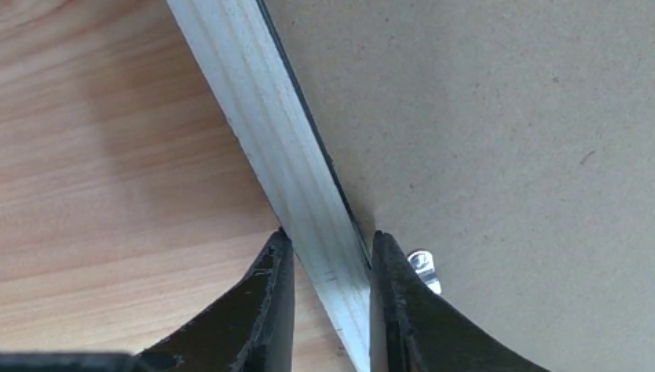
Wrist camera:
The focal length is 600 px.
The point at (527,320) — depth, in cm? 18.8
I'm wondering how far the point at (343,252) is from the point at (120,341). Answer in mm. 69
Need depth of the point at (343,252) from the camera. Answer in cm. 15.3
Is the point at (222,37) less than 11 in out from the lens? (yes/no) yes
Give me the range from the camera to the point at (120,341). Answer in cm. 16.8
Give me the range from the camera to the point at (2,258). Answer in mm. 146
